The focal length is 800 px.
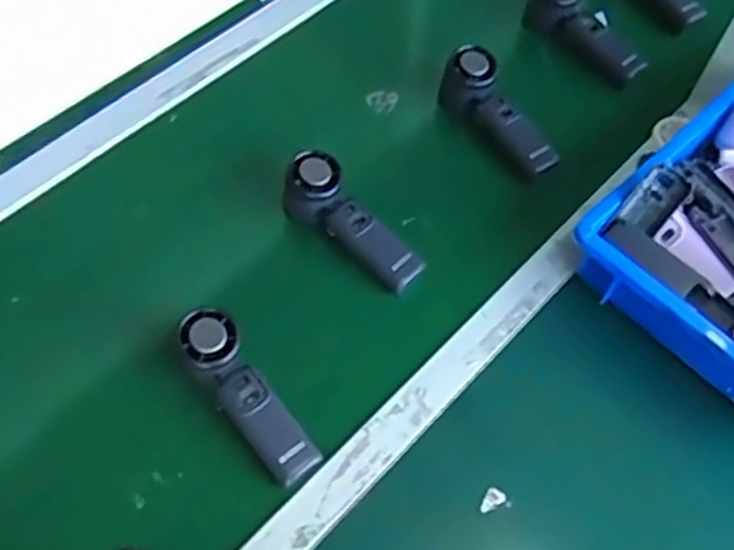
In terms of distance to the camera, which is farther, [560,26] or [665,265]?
[560,26]

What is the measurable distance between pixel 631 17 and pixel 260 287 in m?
0.638

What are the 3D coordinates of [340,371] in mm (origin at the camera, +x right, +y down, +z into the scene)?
(-23, 84, 700)

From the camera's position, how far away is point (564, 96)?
965 mm

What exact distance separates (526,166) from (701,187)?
174mm

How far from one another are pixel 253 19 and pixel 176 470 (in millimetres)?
517

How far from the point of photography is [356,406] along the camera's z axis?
2.272 feet

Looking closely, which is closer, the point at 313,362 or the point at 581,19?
the point at 313,362

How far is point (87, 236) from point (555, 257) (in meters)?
0.437

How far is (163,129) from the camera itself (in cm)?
86.4

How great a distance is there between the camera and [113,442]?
673 mm

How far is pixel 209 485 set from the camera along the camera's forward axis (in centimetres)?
66.2

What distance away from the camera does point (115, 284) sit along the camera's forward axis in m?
0.698

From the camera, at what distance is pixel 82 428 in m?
0.675

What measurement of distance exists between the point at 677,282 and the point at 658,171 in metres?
0.105

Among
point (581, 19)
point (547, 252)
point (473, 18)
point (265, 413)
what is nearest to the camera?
point (265, 413)

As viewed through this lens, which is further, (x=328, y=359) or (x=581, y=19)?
(x=581, y=19)

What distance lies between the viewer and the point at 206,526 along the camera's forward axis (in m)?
0.649

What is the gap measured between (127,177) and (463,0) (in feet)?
1.850

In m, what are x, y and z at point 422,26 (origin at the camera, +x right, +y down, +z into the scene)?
(0.079, -0.353, 1.130)

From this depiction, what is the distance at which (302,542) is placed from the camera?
2.095 ft

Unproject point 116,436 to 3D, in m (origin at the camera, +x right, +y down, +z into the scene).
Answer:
(-0.213, 0.137, 0.676)

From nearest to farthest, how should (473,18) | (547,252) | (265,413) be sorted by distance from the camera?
1. (265,413)
2. (547,252)
3. (473,18)
